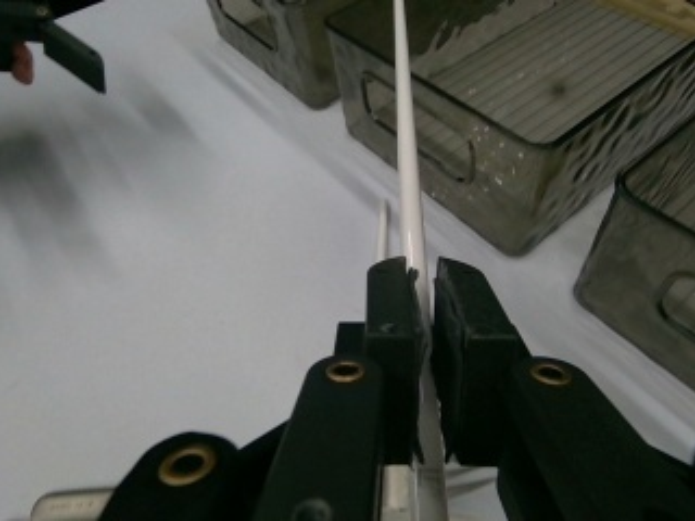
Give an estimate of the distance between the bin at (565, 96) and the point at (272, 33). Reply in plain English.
That's roughly 0.202 meters.
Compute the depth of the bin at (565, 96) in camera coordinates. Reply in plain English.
The depth is 0.307 meters.
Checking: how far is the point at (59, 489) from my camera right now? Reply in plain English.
The depth is 0.210 meters.
